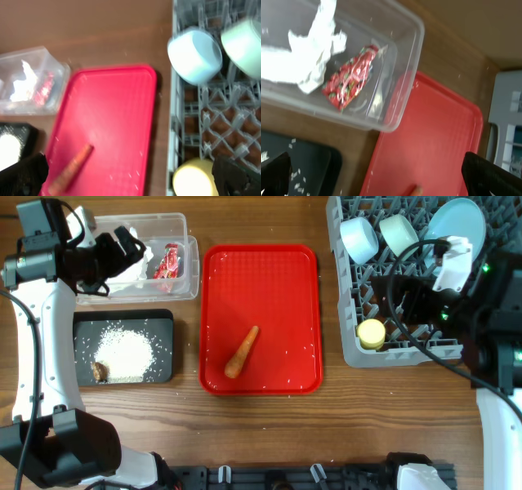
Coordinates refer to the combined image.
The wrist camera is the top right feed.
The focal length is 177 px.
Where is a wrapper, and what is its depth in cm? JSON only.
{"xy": [351, 82], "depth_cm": 31.5}
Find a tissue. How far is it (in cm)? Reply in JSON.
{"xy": [307, 54], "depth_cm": 25.0}
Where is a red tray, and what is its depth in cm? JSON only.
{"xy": [432, 147], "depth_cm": 41.5}
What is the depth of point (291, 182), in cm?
27.8
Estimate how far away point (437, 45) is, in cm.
43.4
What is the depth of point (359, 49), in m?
0.334
